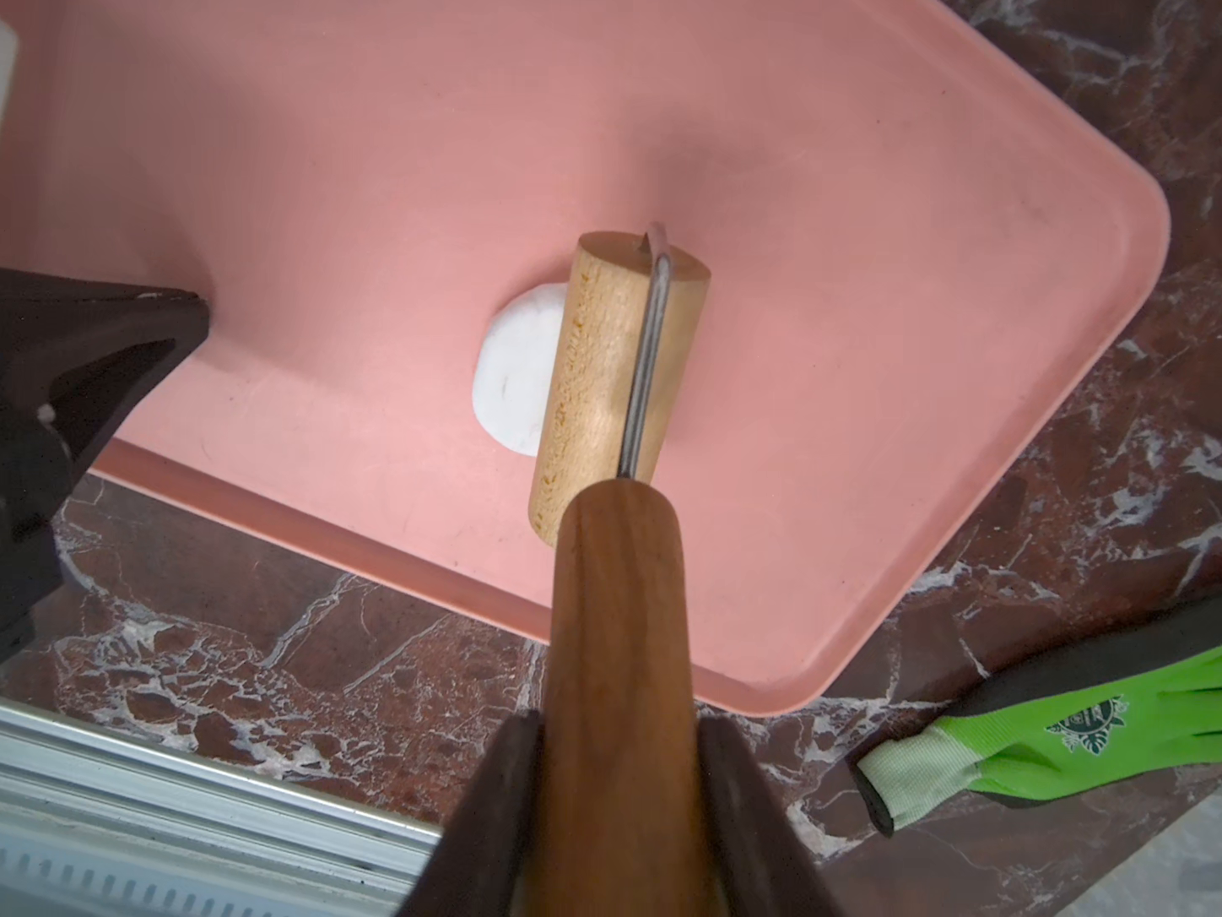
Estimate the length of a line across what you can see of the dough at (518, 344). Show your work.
Real size ≈ 5.7 cm
Endpoints: (500, 443), (529, 290)
Apparent size = √((529 − 500)² + (443 − 290)²) = 156 px
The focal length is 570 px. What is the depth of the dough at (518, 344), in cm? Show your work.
Distance from the camera = focal length × real size / apparent size = 570 × 5.7 / 156 = 20.8 cm
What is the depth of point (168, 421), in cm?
22.5
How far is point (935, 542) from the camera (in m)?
0.259
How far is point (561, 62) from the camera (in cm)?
18.6
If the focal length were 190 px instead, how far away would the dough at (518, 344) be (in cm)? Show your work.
Distance from the camera = focal length × real size / apparent size = 190 × 5.7 / 156 = 6.9 cm
